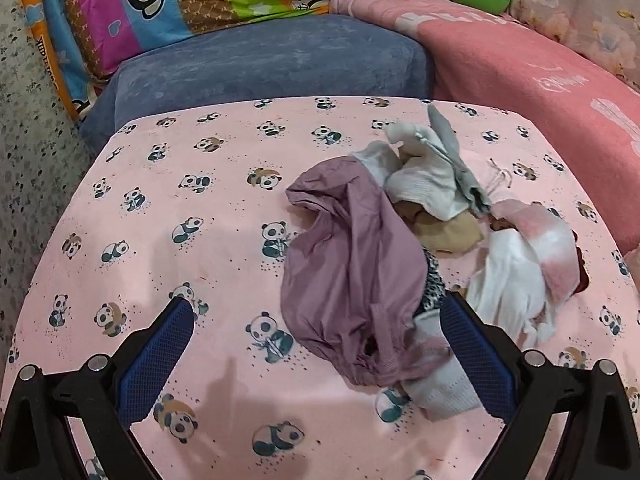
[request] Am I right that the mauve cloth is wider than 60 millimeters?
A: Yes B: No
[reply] A: Yes
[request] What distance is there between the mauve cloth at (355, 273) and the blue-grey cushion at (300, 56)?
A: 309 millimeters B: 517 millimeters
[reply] B: 517 millimeters
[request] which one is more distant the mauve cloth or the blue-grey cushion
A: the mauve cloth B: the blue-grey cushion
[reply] B: the blue-grey cushion
